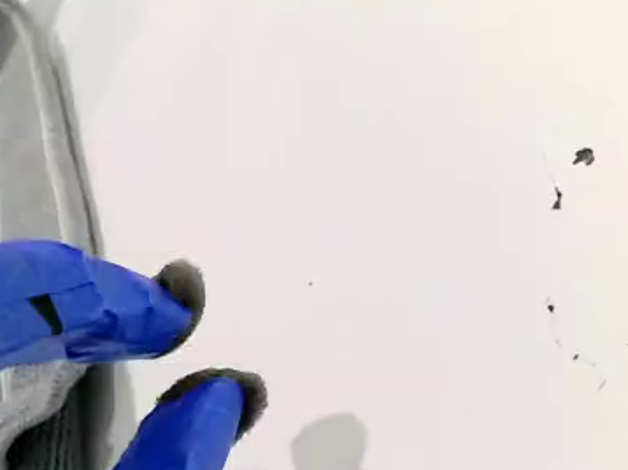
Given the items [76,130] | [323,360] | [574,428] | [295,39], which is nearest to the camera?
[574,428]

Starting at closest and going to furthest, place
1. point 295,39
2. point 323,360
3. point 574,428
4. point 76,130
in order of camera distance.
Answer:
1. point 574,428
2. point 323,360
3. point 295,39
4. point 76,130

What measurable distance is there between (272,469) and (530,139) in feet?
0.28

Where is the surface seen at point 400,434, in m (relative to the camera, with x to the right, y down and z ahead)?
(0.017, 0.038, 0.148)

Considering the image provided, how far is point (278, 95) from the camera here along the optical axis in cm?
23.0

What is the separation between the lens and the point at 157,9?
32.0cm

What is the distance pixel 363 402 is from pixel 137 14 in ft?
0.76

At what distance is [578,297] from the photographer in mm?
135

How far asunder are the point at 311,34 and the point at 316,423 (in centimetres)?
11.6

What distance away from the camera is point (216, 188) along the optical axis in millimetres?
233

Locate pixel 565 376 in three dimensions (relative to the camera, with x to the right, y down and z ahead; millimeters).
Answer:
(41, 23, 130)

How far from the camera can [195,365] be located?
0.20 meters

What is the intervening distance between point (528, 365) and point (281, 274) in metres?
0.07

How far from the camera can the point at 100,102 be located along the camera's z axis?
0.33 meters

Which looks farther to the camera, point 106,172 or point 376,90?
point 106,172

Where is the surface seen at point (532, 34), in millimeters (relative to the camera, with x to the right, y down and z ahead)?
(44, -41, 168)

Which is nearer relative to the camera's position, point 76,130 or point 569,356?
point 569,356

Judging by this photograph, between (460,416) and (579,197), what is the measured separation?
0.04 m

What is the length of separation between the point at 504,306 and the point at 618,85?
0.04 m

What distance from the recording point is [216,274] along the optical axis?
214 millimetres

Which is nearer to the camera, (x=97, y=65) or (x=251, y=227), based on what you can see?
(x=251, y=227)

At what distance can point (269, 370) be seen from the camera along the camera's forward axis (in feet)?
0.60

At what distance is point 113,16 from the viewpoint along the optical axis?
35.3 centimetres
